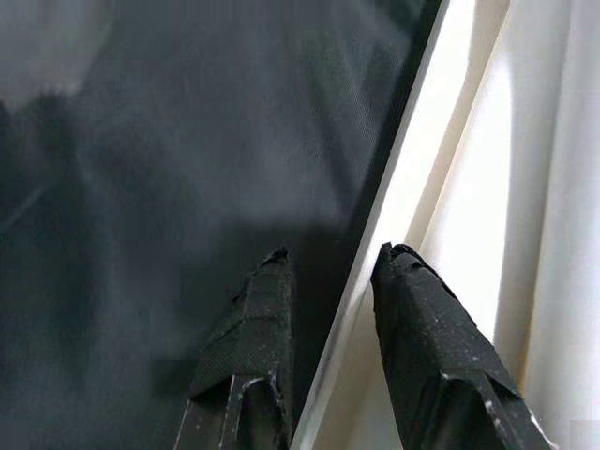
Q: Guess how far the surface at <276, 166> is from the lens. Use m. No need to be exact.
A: I'd say 0.15 m.
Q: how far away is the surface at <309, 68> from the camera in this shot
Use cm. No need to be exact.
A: Looks like 16 cm.
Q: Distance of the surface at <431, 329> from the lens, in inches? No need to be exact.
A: It's about 3 in away.
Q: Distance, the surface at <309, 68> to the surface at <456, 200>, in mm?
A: About 83 mm apart.
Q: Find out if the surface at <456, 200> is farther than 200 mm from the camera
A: no
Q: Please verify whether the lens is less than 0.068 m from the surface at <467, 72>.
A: no
